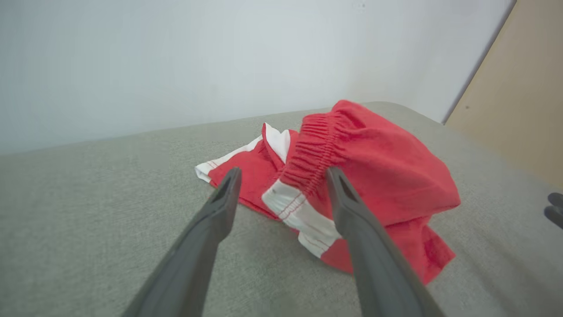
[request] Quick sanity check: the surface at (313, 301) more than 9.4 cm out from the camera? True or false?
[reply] True
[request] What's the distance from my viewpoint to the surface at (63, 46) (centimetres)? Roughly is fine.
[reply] 33
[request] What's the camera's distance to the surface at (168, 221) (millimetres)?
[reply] 184
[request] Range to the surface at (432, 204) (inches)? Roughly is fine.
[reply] 5
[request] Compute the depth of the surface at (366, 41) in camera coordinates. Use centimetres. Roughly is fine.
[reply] 61
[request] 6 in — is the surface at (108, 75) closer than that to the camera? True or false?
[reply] False
